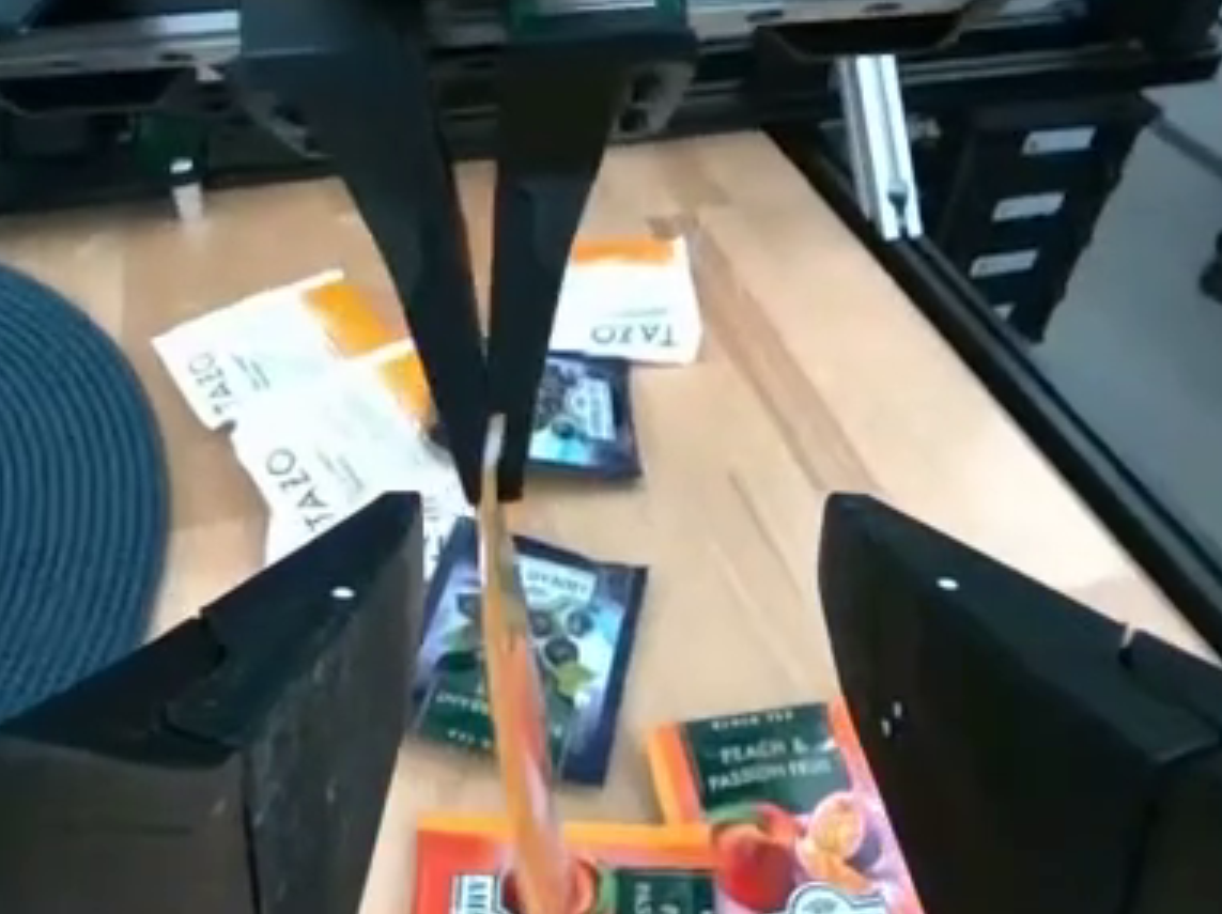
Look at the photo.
### What's the depth of the packet at pixel x=277, y=338 in this frame? Measure in inches. Just the number.
16.1

### How long is it, the packet at pixel x=277, y=338? Measure in inches. Just the number.
3.1

